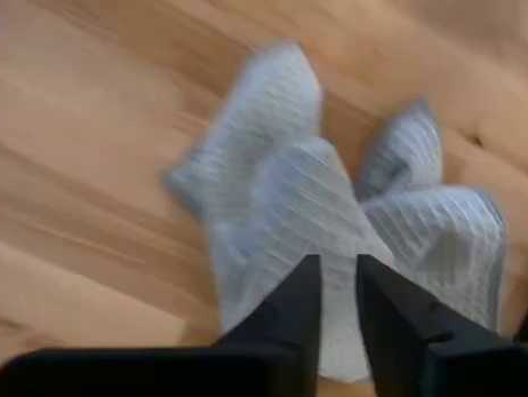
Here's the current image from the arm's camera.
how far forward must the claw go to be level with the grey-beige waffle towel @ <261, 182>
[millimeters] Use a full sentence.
The forward distance from the fingertips along the gripper's pointing direction to the grey-beige waffle towel @ <261, 182> is 68 mm.
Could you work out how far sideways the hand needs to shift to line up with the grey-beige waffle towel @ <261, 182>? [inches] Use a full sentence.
Compared with the fingertips, the grey-beige waffle towel @ <261, 182> sits off to the side by 1.3 in to the left.
